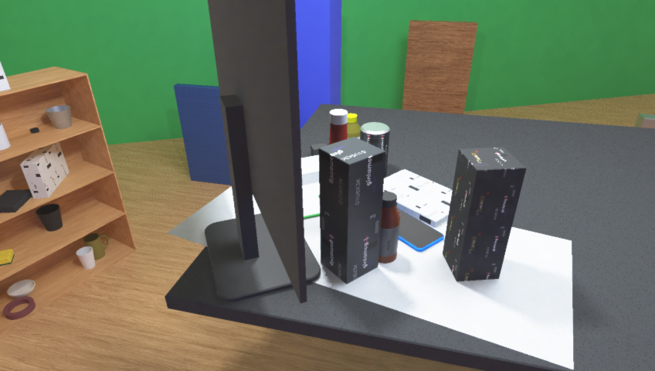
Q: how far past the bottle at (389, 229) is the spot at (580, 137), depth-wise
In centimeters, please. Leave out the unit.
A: 51.2
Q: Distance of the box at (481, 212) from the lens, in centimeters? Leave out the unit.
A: 62.7
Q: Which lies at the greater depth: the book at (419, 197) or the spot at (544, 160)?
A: spot at (544, 160)
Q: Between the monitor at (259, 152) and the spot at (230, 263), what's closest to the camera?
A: monitor at (259, 152)
